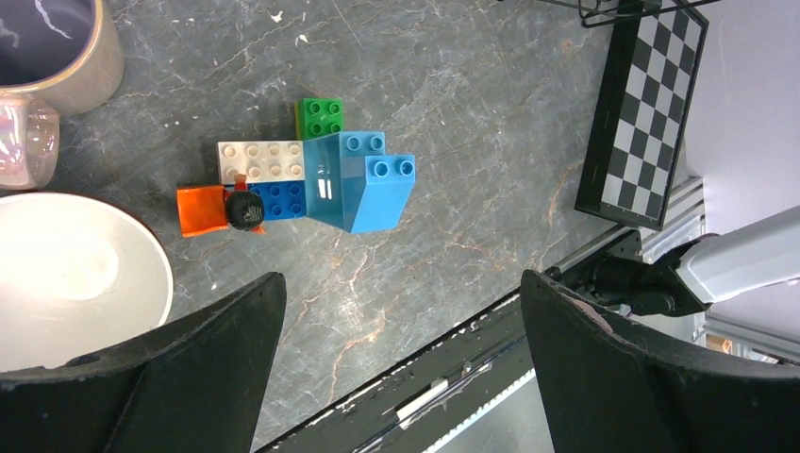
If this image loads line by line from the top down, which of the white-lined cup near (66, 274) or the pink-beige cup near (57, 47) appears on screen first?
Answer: the pink-beige cup
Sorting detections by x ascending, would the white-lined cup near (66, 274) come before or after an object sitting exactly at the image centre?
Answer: before
